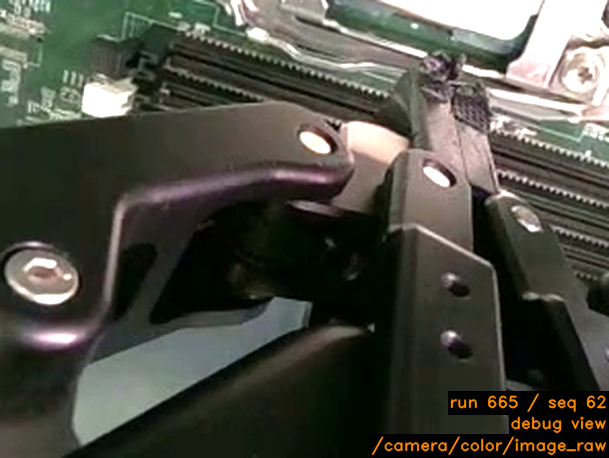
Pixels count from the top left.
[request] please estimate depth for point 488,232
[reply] Maybe 0.120 m.
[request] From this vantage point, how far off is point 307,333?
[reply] 0.089 m, roughly.
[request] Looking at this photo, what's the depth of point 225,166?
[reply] About 0.098 m.
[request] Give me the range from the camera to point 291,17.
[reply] Approximately 0.169 m.
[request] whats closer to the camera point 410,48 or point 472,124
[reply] point 472,124
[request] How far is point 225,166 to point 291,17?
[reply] I'd say 0.080 m.
